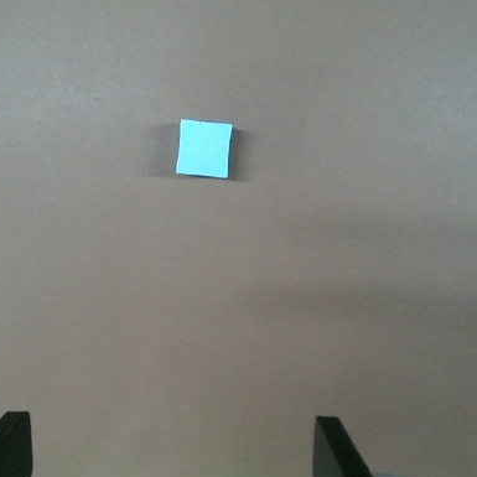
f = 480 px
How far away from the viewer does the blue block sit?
Somewhere near 0.550 m.

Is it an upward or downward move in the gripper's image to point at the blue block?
I'd say up.

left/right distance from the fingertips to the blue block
0.010 m to the right, approximately.

